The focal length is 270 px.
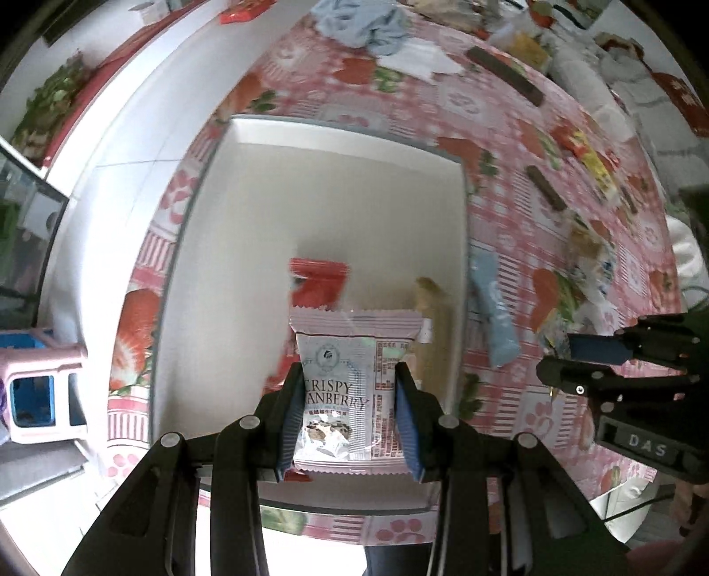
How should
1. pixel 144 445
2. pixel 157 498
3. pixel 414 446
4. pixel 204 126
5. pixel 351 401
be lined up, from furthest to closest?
pixel 204 126 > pixel 144 445 > pixel 351 401 > pixel 414 446 > pixel 157 498

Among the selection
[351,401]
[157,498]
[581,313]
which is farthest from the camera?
[581,313]

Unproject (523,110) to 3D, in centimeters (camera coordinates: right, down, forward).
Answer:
(28.5, -31.3, 29.6)

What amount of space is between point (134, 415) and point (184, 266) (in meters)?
0.14

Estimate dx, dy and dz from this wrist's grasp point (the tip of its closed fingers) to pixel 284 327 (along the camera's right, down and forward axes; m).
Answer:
(-0.049, -0.016, 0.070)

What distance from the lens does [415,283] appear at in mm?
219

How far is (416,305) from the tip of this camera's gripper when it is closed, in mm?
89

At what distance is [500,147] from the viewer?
269 mm

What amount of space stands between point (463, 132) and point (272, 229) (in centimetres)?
25.4

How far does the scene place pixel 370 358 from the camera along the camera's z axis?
0.387ft

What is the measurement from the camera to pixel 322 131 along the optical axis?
0.674 feet

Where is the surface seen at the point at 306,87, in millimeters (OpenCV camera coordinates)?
(-51, -255, 248)

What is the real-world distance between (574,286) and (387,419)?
11.94 inches

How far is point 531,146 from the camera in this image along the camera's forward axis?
28.0 centimetres

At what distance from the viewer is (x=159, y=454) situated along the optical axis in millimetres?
56

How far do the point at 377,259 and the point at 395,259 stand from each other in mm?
15

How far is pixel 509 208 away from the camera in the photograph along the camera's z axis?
254mm

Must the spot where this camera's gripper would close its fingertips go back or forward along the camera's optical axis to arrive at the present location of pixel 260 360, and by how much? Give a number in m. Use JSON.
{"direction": "forward", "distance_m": 0.064}

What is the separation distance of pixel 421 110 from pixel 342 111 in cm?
9.8

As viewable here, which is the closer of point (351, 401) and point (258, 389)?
point (351, 401)

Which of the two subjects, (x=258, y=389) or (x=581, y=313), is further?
(x=581, y=313)

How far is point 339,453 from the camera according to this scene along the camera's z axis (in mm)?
111

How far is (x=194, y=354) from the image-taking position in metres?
0.19

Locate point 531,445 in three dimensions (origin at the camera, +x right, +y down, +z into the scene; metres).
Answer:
(0.055, 0.043, 0.060)

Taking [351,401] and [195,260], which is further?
[195,260]

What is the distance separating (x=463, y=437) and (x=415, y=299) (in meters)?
0.15

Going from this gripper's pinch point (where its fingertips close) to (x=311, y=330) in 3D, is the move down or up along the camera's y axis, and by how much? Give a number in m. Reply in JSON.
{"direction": "up", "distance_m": 0.022}
